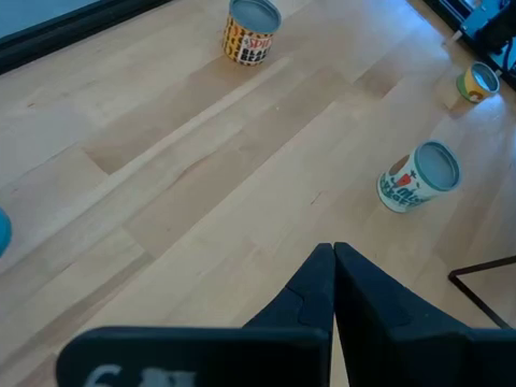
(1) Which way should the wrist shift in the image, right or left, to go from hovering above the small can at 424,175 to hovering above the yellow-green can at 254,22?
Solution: left
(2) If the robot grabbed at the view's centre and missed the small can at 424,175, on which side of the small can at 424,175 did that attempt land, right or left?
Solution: left
